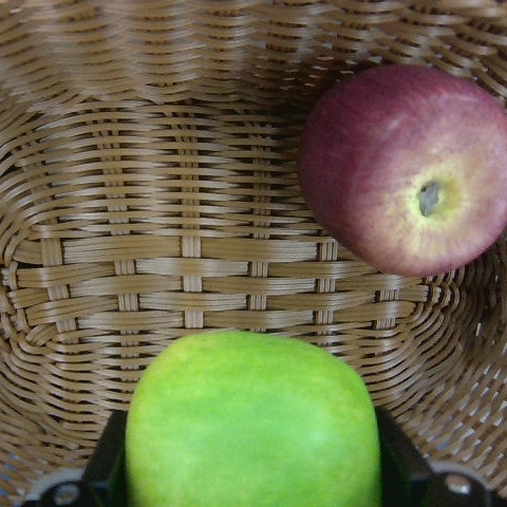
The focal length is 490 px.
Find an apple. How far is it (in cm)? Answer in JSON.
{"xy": [413, 171], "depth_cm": 16.3}
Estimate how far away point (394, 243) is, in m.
0.172
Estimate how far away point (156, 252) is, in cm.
22.9
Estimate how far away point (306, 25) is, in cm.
18.8
